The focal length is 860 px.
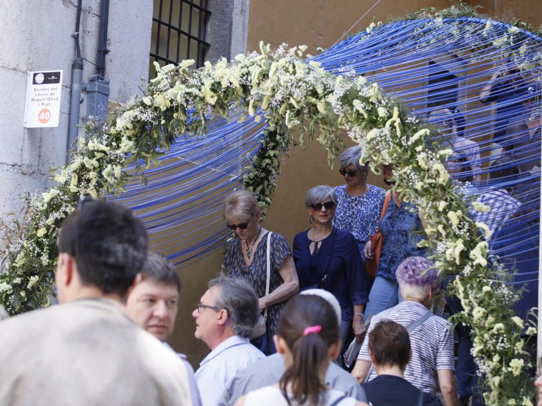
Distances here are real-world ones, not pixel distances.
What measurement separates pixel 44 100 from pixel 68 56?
59cm

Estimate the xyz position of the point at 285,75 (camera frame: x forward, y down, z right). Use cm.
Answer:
(504, -75, 8)

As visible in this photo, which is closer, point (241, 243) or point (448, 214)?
point (448, 214)

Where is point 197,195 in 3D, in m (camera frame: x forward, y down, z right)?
(6.95, -0.06, -0.59)

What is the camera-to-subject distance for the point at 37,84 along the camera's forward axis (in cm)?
598

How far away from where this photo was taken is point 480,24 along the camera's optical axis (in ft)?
19.5

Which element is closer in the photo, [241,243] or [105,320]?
[105,320]

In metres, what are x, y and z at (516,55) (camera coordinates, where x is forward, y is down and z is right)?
(5.84, -0.99, 1.65)

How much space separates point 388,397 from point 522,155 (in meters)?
2.17

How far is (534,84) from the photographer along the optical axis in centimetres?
568

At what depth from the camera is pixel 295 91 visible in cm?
499

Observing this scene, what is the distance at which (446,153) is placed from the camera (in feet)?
14.9

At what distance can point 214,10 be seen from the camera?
8.32m

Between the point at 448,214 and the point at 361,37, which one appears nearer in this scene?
the point at 448,214

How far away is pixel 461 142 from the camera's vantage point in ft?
16.7

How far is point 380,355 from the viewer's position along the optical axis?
4098 mm

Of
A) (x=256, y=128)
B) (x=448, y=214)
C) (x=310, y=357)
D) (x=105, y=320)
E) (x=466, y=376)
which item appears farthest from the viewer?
(x=256, y=128)

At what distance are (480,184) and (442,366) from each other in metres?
1.11

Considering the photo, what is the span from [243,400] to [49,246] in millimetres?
3080

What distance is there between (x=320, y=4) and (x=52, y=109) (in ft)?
13.3

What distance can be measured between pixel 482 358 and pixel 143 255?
2.60m

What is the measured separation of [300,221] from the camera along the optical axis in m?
8.79

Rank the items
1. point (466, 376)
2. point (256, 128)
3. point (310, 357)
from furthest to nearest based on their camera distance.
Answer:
point (256, 128) → point (466, 376) → point (310, 357)
